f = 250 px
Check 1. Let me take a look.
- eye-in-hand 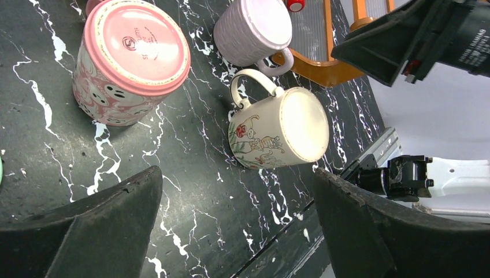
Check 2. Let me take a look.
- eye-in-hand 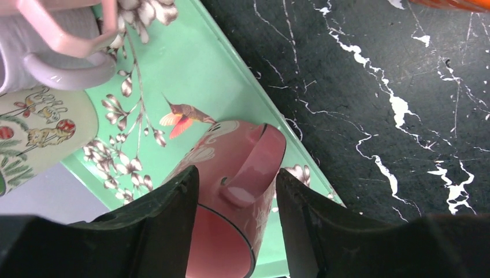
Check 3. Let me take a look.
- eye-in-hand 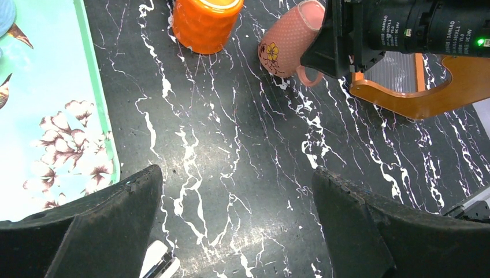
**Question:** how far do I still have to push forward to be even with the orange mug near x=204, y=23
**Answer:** 0.240 m

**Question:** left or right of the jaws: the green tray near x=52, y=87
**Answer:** left

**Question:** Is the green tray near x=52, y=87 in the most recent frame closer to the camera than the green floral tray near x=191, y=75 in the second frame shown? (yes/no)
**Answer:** no

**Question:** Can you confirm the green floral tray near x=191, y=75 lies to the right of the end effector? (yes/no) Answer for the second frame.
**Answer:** no

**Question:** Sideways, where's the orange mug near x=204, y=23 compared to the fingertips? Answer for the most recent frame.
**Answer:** left 0.043 m

